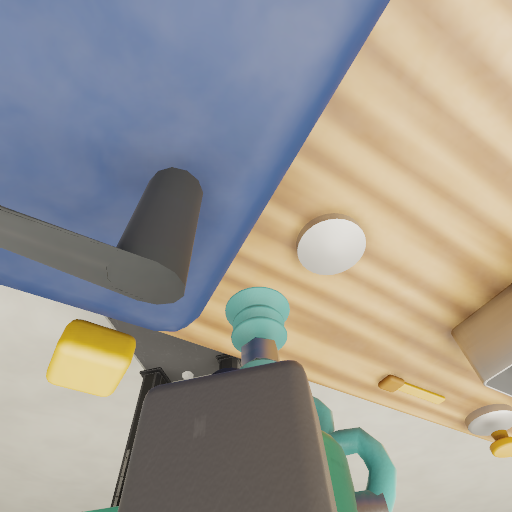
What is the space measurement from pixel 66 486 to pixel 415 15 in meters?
3.574

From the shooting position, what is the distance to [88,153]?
16.0 centimetres

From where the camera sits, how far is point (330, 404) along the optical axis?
86.55 inches

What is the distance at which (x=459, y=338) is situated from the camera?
1.630 ft

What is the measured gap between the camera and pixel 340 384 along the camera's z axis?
0.588 meters

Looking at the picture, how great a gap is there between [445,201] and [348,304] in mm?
177

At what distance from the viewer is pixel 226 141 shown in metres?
0.160

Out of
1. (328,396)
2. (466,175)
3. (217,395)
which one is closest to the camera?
(217,395)

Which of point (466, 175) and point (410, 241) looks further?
point (410, 241)

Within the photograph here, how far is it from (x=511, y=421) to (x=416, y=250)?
482 millimetres

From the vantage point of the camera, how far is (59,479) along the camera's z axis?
266.4 centimetres

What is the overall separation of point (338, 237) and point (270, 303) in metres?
0.281

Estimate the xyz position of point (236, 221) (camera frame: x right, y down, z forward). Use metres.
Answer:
(-0.011, -0.019, 0.189)

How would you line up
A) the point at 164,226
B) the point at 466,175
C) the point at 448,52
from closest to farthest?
1. the point at 164,226
2. the point at 448,52
3. the point at 466,175

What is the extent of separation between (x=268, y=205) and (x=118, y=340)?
8.27 inches

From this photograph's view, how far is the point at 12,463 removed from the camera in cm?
248.4

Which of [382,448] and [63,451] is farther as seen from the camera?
[63,451]

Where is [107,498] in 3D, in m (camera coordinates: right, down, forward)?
(-1.246, 2.035, 2.909)

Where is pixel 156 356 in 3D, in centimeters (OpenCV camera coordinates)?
(-42.1, 42.5, 146.5)

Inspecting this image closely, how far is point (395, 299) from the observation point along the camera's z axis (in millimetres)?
475

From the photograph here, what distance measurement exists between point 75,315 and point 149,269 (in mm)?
1779

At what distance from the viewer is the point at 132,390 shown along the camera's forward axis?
6.640ft

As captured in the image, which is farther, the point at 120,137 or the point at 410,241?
the point at 410,241
